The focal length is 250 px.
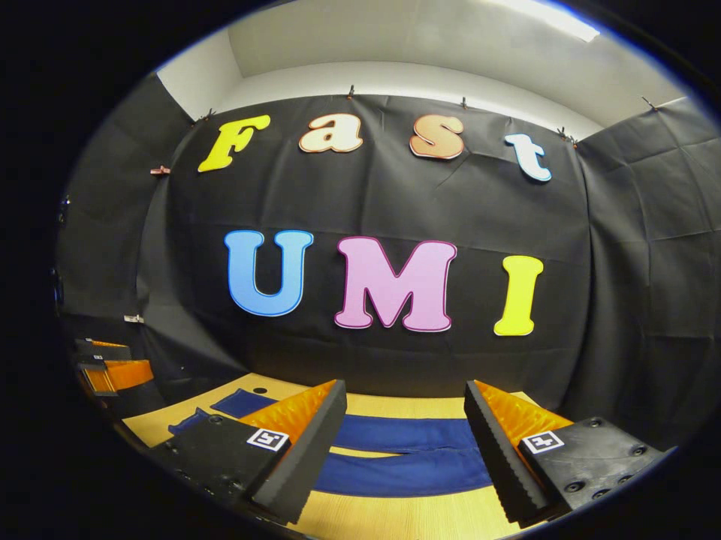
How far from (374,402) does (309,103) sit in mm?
1399

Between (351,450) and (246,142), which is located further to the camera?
(246,142)

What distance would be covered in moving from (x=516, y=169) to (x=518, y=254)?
39.8 centimetres

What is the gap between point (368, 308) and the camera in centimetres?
71.7

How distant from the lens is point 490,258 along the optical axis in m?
0.694

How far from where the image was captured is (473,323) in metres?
0.692

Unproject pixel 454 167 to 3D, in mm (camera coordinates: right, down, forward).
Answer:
(312, -416, 731)

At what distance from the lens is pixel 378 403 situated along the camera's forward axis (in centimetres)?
69.0

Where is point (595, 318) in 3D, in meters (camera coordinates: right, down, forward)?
(0.964, 0.230, 0.622)

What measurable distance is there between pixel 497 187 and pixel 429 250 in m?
0.388

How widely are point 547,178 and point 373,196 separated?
73.8cm

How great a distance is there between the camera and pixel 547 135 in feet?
2.363

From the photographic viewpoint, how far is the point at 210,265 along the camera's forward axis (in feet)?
2.504

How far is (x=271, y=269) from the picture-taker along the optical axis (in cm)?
77.3

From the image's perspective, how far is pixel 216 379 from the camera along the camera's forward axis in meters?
0.774

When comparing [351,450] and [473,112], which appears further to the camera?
[473,112]

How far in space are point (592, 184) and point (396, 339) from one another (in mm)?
1193

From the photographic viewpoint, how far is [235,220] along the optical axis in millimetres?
771

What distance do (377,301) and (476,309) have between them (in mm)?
319

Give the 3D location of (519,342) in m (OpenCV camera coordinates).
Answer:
(0.554, 0.296, 0.683)
